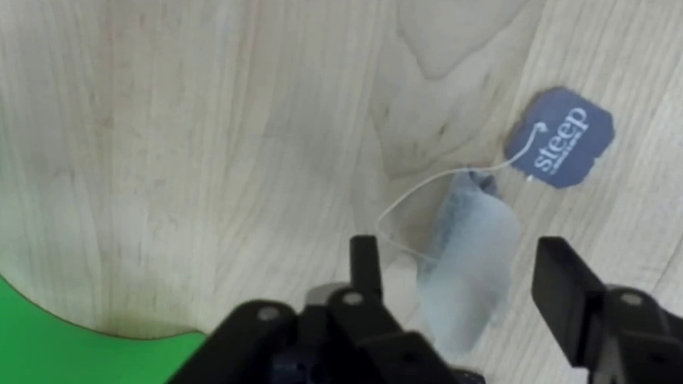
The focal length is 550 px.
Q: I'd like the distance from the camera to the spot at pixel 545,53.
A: 161mm
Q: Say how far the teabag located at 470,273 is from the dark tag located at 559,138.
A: 53mm
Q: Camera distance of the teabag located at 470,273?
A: 154mm
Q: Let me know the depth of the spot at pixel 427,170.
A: 179mm
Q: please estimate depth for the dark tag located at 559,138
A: 169mm
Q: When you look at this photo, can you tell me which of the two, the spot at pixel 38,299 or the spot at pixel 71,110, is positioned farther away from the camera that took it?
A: the spot at pixel 38,299
